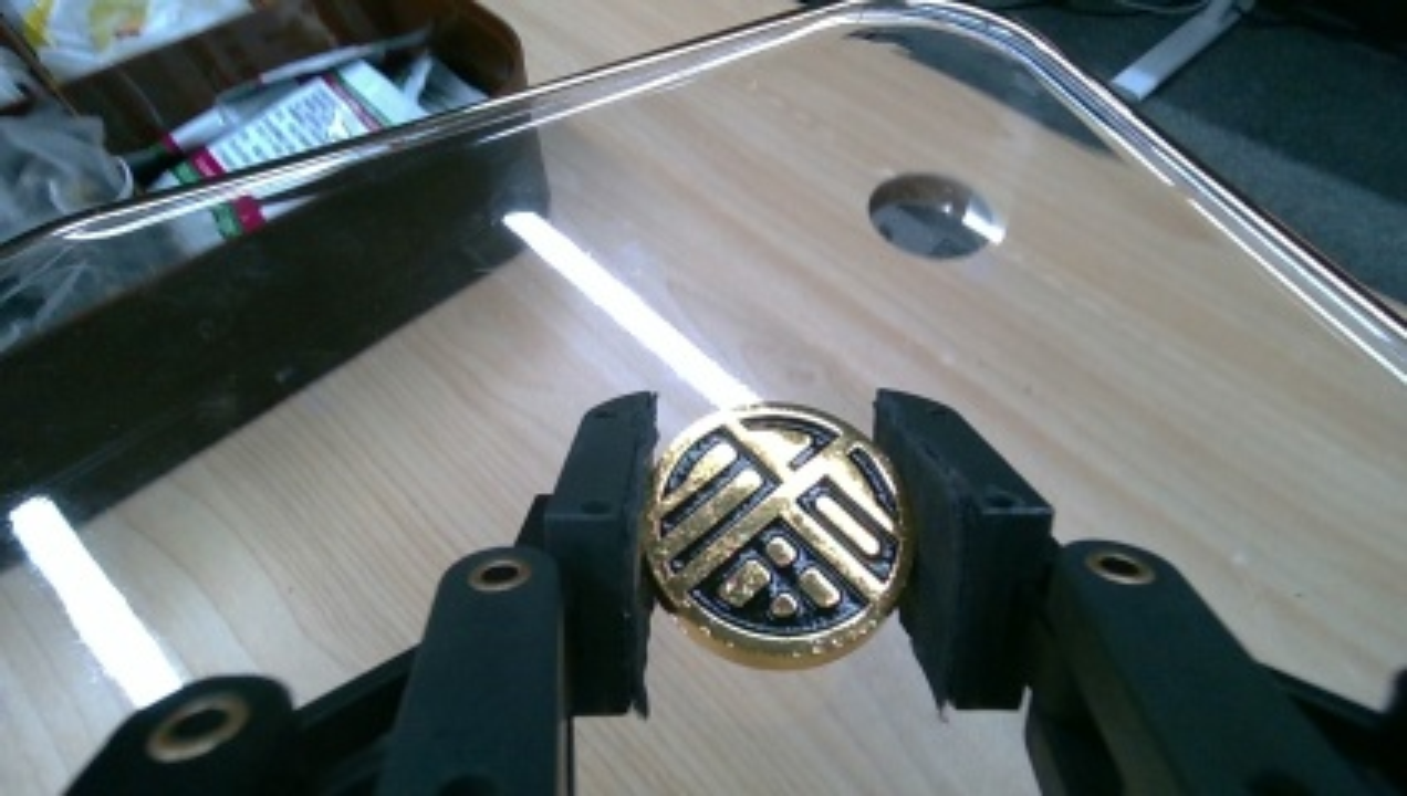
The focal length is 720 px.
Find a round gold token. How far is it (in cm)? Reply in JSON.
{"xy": [778, 545], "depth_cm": 8.5}
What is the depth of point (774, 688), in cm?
19.3
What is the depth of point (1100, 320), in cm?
26.4
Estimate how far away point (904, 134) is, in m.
0.321
